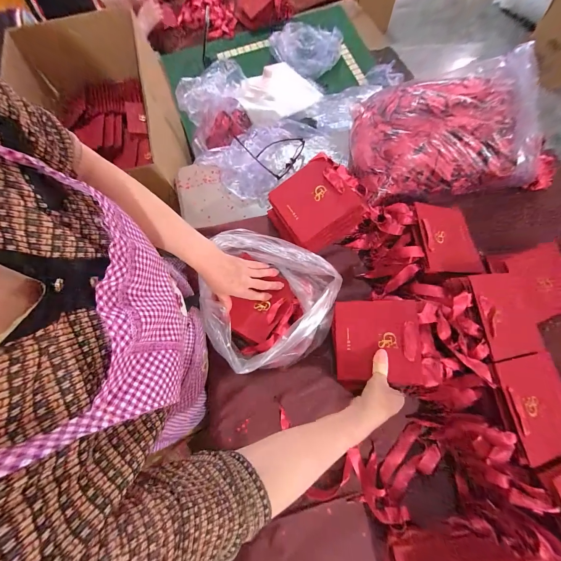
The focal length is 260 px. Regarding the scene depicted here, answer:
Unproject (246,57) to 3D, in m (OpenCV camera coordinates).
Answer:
(-0.159, -1.053, 1.230)

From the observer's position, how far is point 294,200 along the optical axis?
0.552m

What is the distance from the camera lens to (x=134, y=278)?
0.765ft

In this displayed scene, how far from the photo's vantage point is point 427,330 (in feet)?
1.458

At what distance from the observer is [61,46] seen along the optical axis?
35.16 inches

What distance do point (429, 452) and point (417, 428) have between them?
4.7 cm

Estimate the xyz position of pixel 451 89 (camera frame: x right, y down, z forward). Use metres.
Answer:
(0.339, -0.380, 0.517)

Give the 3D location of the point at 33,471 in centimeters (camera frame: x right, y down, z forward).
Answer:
(-13.1, 10.1, 13.8)

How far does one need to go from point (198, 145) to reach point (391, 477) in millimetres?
920

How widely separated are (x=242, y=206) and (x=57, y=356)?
534mm

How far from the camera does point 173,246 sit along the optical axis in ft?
1.339

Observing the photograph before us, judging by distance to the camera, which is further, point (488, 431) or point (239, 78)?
point (239, 78)

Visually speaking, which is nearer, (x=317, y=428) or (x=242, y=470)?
(x=242, y=470)

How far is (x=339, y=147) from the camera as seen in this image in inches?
26.83

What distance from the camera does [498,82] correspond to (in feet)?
1.579

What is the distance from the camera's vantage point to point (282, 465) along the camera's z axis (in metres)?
0.339

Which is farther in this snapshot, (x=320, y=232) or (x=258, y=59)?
(x=258, y=59)

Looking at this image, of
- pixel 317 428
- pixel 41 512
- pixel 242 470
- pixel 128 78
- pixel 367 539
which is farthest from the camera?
pixel 128 78

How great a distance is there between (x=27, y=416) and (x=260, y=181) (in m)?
0.587

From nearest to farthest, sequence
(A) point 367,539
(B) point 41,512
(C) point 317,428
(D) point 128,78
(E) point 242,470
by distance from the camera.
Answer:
(B) point 41,512 < (E) point 242,470 < (C) point 317,428 < (A) point 367,539 < (D) point 128,78

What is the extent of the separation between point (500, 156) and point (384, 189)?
21.5cm

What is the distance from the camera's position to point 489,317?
0.415 m

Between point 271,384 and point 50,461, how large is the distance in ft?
1.333
